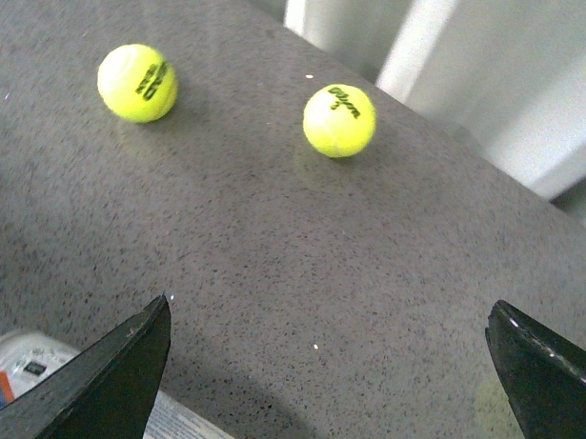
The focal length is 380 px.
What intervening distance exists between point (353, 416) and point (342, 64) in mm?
386

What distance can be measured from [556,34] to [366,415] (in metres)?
0.365

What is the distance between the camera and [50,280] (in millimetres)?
293

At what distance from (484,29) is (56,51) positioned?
0.442m

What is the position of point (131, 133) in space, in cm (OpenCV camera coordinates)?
(-15.9, -8.5, 37.3)

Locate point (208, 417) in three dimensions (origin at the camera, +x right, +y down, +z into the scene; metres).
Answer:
(-0.060, 0.141, 0.266)

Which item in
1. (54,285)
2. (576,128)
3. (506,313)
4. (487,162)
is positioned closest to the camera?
(506,313)

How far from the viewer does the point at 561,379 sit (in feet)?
0.247

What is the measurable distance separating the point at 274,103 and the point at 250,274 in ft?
0.663

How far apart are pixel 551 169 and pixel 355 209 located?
0.220 meters

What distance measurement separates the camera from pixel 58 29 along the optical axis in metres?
0.431

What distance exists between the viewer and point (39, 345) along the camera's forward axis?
0.874ft

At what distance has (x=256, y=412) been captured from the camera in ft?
0.889

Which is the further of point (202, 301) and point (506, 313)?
point (202, 301)

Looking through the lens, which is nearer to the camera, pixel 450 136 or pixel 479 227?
pixel 479 227

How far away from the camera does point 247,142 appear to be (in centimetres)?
38.9

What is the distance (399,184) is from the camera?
38.7 cm

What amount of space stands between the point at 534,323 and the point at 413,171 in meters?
0.327

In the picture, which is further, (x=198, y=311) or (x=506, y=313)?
(x=198, y=311)

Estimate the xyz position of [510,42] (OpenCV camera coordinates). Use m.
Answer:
(0.209, -0.170, 0.363)

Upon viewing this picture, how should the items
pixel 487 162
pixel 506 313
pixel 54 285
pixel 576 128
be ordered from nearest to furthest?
pixel 506 313, pixel 54 285, pixel 576 128, pixel 487 162

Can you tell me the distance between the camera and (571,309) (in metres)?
0.341

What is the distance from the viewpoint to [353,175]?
1.262 feet
